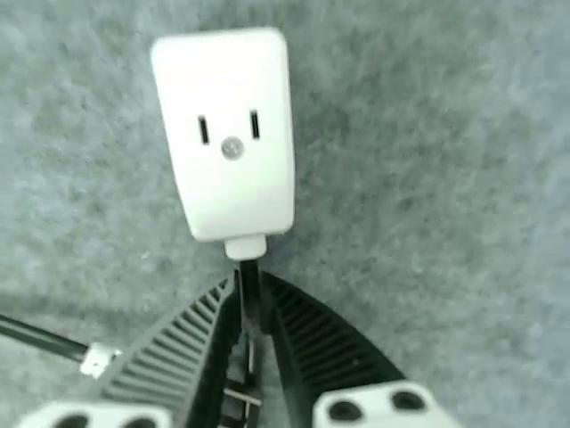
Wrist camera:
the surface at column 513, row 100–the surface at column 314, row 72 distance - 4.9 cm.
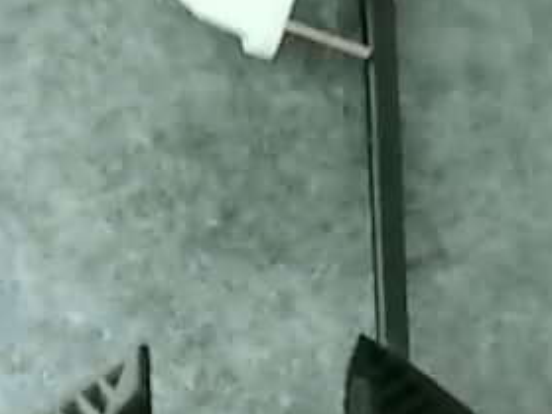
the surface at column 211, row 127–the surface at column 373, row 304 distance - 3.7 cm.
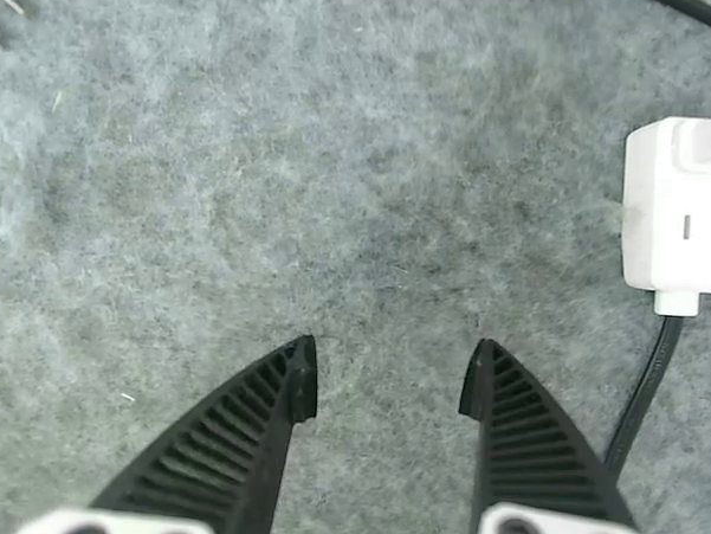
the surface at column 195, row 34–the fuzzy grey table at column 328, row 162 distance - 5.7 cm.
